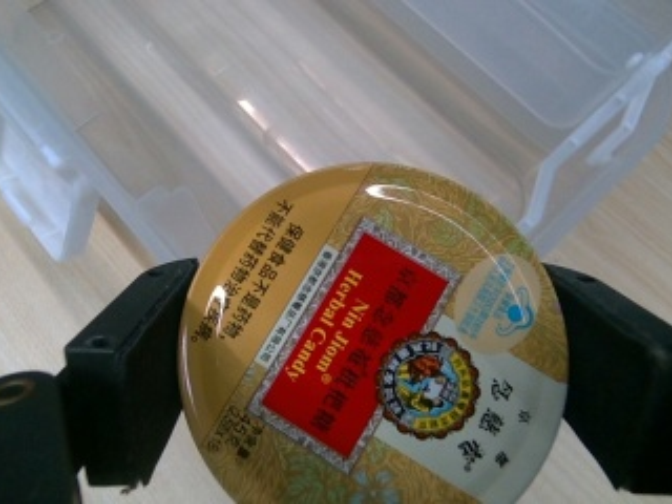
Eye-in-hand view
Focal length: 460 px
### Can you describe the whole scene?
A black gripper holds a round, gold Nin Jiom Herbal Candy tin with a red label. Behind it is a clear plastic container with its latches showing, resting on a pale wood-look surface.

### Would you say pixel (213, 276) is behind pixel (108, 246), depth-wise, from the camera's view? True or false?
false

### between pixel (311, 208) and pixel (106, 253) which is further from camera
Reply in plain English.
Farther: pixel (106, 253)

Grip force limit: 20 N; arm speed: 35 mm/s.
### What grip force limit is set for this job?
20 N

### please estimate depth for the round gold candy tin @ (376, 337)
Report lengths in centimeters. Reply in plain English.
About 7.7 centimeters from the camera.

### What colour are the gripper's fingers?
The gripper's fingers are black.

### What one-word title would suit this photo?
Grasp

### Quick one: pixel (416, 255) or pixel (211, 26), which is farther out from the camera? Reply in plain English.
Pixel (211, 26), by depth.

